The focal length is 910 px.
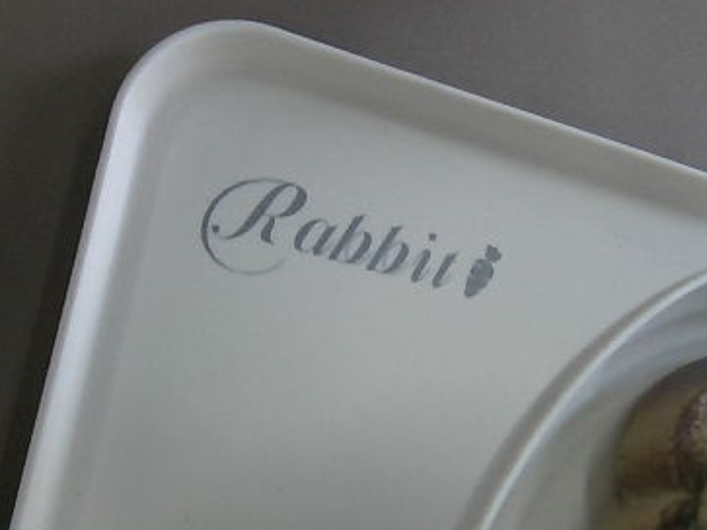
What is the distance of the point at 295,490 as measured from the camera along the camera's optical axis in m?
0.243

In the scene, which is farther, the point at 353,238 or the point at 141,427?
the point at 353,238

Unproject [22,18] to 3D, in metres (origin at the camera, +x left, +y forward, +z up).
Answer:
(0.086, 0.238, 0.064)

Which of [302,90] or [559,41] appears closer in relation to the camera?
[302,90]

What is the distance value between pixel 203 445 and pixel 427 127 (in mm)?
112

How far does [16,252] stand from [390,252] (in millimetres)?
101

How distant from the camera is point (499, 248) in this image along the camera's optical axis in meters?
0.273

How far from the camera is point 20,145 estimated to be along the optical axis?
23.4cm

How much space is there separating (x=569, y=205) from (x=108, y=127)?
0.140 meters

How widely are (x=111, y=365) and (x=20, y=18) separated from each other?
93mm

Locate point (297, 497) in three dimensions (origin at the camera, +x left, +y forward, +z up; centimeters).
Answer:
(1.5, 24.3, -6.3)

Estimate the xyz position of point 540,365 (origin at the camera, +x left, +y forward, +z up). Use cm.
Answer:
(-5.6, 27.2, -3.0)

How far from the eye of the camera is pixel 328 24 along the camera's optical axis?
0.267m

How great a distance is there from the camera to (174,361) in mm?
237

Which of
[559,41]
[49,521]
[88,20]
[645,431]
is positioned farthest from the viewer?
[559,41]

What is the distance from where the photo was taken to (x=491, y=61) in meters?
0.283

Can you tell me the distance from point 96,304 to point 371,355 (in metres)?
0.077

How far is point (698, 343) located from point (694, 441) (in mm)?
31

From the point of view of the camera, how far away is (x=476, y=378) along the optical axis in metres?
0.265

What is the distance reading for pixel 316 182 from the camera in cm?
25.6

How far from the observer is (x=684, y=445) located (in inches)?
6.55

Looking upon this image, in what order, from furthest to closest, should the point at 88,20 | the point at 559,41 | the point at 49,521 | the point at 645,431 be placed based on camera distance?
the point at 559,41 → the point at 88,20 → the point at 49,521 → the point at 645,431

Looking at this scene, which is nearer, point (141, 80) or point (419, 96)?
point (141, 80)
